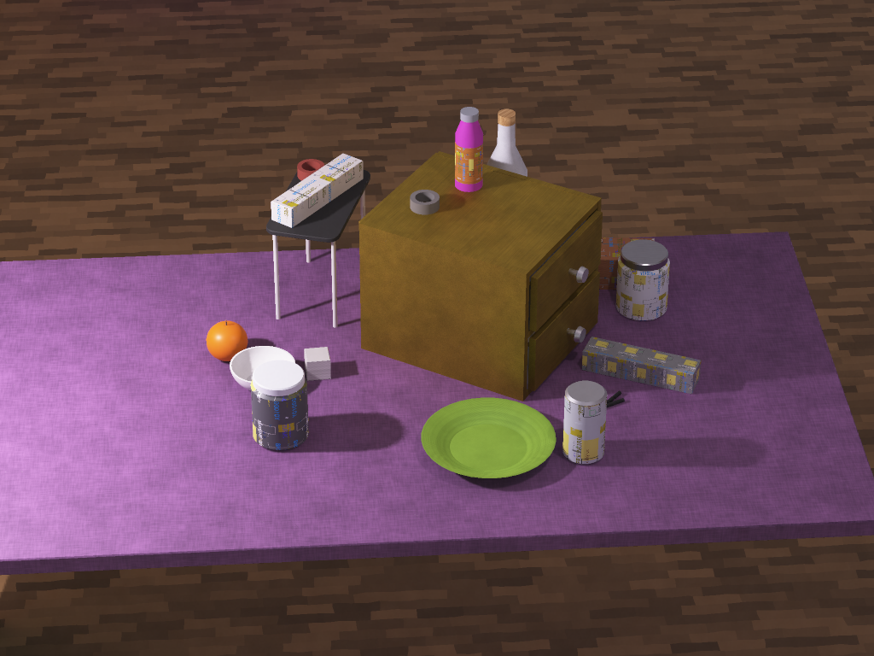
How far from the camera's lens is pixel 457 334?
13.844 ft

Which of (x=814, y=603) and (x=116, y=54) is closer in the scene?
(x=814, y=603)

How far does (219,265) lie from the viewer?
14.953ft

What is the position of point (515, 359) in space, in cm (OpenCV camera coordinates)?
(12.7, 5.1, 418.3)

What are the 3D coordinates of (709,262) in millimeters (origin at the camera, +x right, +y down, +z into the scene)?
(483, -116, 4568)

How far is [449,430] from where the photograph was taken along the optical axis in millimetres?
4140

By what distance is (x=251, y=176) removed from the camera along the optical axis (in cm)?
644.1

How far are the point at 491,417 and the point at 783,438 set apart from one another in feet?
1.54

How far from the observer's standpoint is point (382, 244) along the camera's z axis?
4.20 m

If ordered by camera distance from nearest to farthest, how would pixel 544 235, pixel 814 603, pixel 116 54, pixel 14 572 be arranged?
pixel 14 572
pixel 544 235
pixel 814 603
pixel 116 54

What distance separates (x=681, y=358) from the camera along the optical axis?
4255mm

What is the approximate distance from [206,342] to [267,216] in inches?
79.16

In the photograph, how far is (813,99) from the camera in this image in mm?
6771

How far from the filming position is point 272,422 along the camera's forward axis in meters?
4.07

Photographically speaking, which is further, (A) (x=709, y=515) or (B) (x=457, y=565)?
(B) (x=457, y=565)

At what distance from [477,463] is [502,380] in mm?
197

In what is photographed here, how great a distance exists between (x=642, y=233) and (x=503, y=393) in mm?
2054
